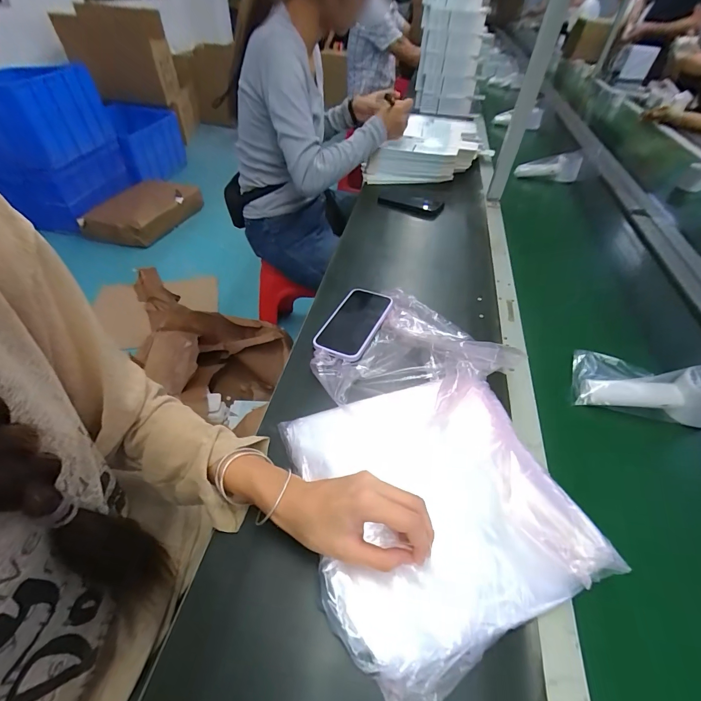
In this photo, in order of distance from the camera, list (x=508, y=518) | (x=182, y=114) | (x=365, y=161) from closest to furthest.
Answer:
(x=508, y=518) → (x=365, y=161) → (x=182, y=114)

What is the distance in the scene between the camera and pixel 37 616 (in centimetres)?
25.7

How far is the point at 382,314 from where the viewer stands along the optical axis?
0.559 m

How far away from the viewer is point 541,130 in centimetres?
126.6

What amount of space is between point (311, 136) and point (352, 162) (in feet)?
0.333

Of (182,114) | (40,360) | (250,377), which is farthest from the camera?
(182,114)

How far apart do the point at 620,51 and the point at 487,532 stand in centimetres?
261.5

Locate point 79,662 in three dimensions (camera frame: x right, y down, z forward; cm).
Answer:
(-23.4, 26.9, 29.8)

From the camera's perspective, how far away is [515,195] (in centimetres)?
104.5

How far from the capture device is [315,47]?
0.847 m

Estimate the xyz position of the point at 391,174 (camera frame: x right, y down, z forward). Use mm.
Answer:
(109, -461, 947)

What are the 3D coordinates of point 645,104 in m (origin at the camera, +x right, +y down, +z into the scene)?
(1.306, -1.088, 1.609)

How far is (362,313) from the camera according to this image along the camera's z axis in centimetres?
56.5

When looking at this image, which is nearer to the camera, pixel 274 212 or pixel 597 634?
pixel 597 634

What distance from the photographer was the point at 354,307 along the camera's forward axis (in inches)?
22.79

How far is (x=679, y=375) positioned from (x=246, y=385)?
115.2 cm

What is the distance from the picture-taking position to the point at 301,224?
104.5 centimetres

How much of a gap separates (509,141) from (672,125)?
111.7 cm

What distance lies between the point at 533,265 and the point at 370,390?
1018 millimetres

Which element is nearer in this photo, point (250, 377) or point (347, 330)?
point (347, 330)

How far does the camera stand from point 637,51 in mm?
1813

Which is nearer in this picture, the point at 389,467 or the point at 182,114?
the point at 389,467

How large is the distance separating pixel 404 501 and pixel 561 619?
166mm
